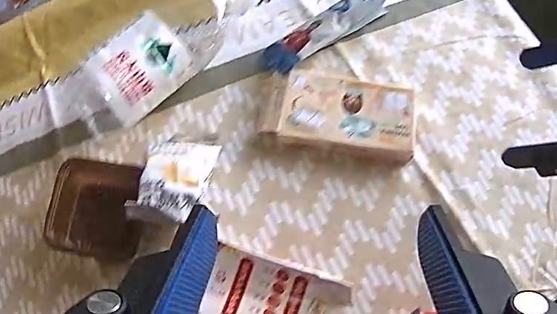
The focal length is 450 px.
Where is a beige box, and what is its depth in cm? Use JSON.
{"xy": [342, 119], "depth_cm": 33.5}
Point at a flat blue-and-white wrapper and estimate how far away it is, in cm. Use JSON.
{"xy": [327, 23], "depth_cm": 36.3}
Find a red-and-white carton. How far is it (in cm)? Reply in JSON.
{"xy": [277, 304], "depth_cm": 24.6}
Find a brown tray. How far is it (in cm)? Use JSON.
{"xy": [89, 219], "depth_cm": 29.2}
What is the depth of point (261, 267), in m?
0.255
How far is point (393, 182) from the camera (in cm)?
32.4
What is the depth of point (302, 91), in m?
0.349
